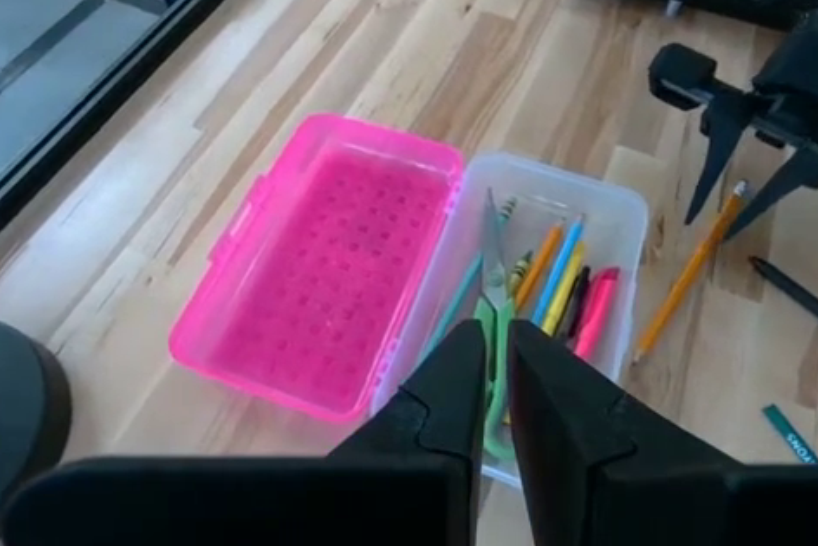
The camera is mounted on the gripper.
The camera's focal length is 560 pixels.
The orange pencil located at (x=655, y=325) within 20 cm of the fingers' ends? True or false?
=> false
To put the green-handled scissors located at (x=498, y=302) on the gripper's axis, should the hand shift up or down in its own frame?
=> Shift down.
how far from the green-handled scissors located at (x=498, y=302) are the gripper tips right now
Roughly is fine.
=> Around 28 cm, I'd say.
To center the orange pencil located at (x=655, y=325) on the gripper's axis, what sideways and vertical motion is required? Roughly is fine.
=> It's 13 cm right and 13 cm down in the gripper's frame.
